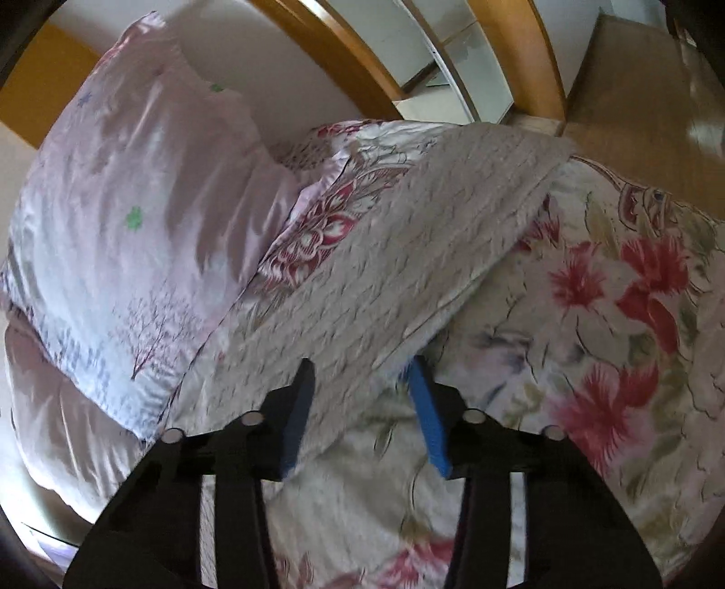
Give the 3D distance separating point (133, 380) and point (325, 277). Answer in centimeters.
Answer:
26.0 cm
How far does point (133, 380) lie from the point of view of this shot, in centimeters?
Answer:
22.6 cm
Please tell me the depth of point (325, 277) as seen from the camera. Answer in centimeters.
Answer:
19.2 cm
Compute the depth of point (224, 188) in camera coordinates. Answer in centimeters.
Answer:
21.7 cm
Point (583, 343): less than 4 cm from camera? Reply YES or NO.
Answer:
NO
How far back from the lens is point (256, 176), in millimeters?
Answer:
238 mm
